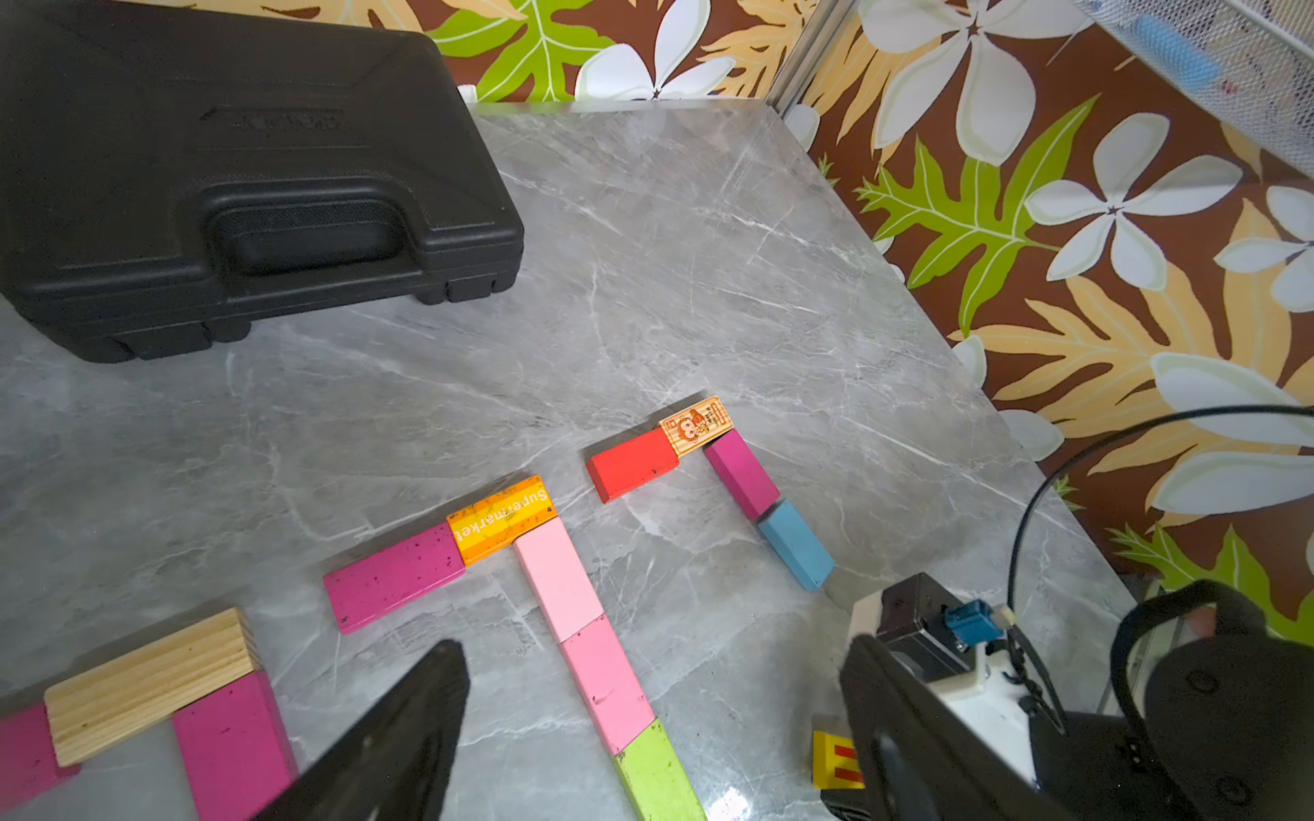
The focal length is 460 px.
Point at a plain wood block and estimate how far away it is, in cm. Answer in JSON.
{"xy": [130, 694], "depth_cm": 18.8}
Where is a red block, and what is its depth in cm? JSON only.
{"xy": [623, 468], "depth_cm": 31.3}
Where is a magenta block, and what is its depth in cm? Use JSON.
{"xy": [421, 562], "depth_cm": 24.5}
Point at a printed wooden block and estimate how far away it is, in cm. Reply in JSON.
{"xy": [513, 511], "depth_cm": 27.4}
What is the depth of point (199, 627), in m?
0.20
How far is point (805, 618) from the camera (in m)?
0.34
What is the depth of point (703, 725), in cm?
28.0
